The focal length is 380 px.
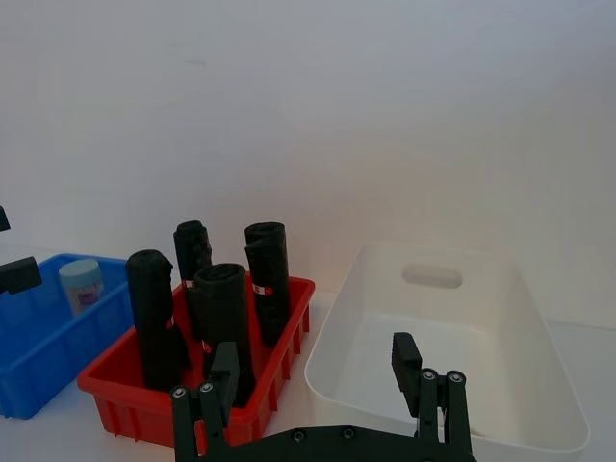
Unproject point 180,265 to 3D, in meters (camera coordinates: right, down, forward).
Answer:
(-0.154, 0.041, 0.462)

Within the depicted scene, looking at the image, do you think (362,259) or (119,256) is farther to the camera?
(119,256)

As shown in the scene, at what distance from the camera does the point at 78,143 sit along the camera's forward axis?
65.2cm

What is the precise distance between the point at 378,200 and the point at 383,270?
0.10m

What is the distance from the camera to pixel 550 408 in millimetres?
297

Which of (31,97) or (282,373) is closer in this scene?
(282,373)

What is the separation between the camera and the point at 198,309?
0.34 m

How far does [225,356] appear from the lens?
0.15 m

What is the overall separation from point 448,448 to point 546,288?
1.646ft

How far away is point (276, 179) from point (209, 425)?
1.536 feet

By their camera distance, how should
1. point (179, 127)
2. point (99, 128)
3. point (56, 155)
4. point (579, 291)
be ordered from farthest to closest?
point (56, 155) > point (99, 128) > point (179, 127) > point (579, 291)

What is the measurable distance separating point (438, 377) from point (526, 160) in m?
0.42

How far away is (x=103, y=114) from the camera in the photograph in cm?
61.6

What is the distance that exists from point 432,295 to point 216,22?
47.6cm

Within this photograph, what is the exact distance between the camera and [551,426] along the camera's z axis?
287 mm

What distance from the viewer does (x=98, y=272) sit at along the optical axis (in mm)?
534

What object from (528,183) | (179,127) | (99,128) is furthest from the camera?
(99,128)

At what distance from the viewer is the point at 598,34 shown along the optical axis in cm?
40.2

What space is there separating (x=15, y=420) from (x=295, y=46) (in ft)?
1.75

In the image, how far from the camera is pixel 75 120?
63.5cm

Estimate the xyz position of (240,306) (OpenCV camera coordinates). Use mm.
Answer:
(-61, 69, 346)

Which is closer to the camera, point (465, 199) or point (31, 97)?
point (465, 199)

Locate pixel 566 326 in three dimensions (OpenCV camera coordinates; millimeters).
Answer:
(362, 133, 523)
